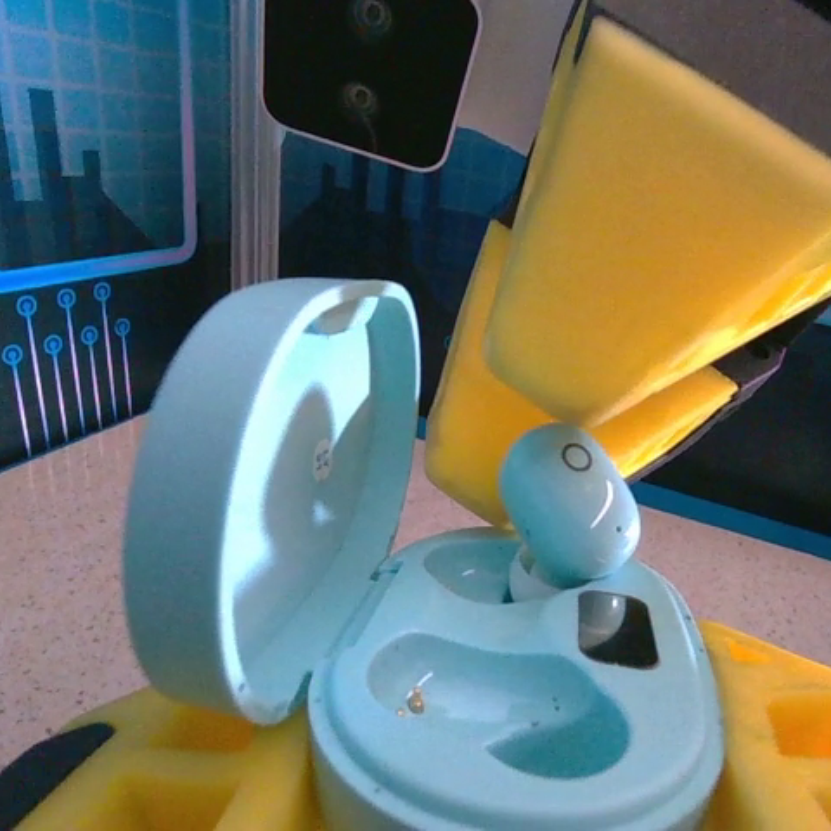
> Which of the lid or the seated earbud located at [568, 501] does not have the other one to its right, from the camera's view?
the seated earbud
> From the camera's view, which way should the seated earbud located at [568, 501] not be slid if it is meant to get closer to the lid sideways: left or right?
right
